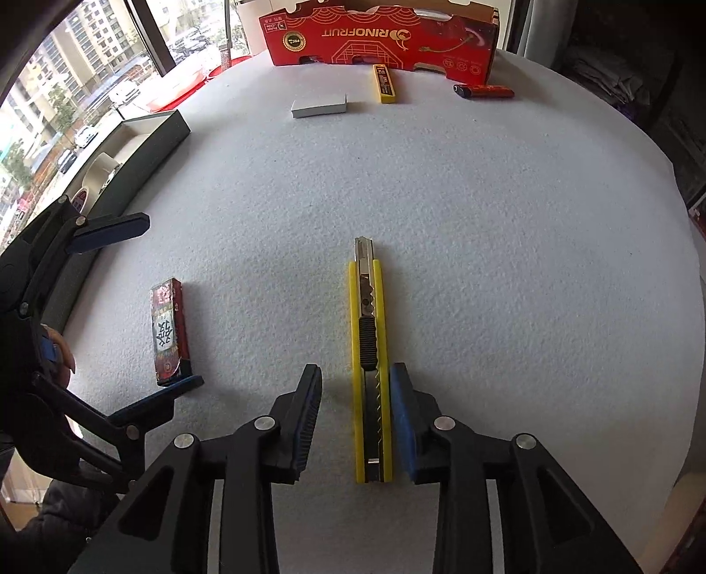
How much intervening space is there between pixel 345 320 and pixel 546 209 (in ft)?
0.527

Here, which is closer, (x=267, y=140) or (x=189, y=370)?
(x=189, y=370)

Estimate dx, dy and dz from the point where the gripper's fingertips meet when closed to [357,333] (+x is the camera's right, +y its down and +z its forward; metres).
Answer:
(0.000, -0.021, 0.000)

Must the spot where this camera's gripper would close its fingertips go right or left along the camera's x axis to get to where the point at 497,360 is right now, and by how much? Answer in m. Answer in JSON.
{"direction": "right", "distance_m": 0.071}

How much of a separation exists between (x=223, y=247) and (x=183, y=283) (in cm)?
3.7

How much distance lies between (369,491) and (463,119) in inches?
11.00

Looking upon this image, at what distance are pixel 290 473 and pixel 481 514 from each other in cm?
5.2

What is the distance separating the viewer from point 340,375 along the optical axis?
12.9 centimetres

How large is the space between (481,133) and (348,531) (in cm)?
29.2

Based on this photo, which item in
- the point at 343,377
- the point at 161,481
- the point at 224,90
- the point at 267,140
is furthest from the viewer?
the point at 224,90

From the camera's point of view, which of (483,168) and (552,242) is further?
(483,168)

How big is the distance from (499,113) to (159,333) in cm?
33.6

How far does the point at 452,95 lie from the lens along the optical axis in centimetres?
20.4

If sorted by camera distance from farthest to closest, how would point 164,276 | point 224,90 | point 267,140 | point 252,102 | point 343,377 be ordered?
point 224,90, point 252,102, point 267,140, point 164,276, point 343,377

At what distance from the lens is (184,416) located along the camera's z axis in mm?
126

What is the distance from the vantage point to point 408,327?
0.134 meters

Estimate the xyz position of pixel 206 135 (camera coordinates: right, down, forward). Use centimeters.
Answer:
(-15.7, -17.4, 21.4)

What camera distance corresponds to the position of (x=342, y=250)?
0.497ft

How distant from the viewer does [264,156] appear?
187 mm

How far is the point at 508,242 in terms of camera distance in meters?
0.145

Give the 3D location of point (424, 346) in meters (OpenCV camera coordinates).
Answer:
(0.033, 0.022, 0.130)

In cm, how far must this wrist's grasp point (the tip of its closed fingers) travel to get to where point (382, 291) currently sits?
4.4

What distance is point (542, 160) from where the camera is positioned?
16.8cm

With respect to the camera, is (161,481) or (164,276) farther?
(164,276)

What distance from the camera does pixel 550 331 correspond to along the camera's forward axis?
126 millimetres

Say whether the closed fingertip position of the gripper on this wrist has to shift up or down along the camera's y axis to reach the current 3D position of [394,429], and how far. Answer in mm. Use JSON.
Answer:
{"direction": "down", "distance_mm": 24}

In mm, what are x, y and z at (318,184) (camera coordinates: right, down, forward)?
(-25, -78, 170)
